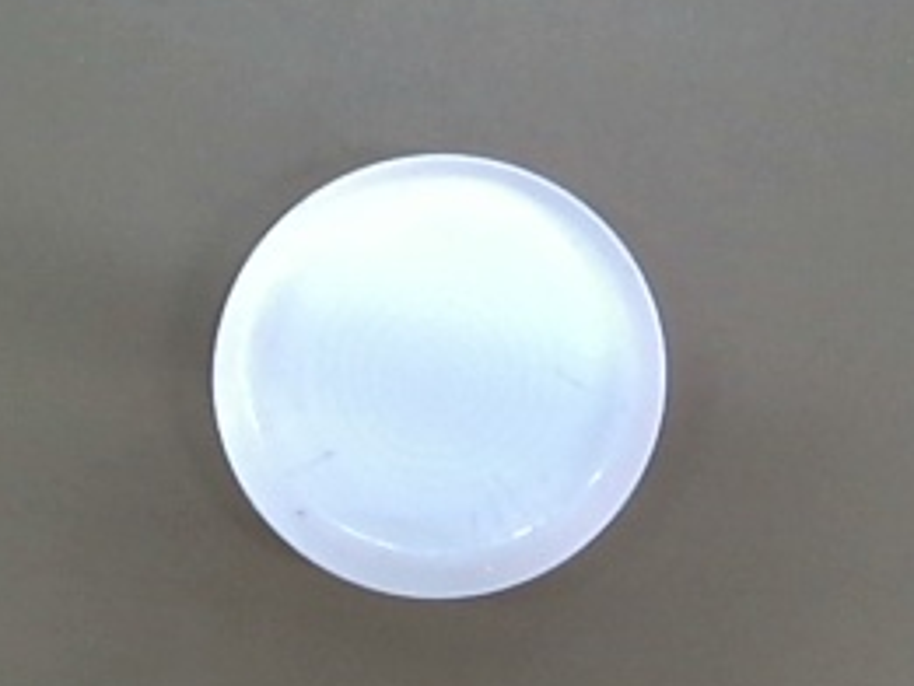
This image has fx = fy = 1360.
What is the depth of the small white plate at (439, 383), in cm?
55.8
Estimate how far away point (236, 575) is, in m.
0.582
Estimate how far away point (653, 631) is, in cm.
59.3
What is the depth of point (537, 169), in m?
0.557
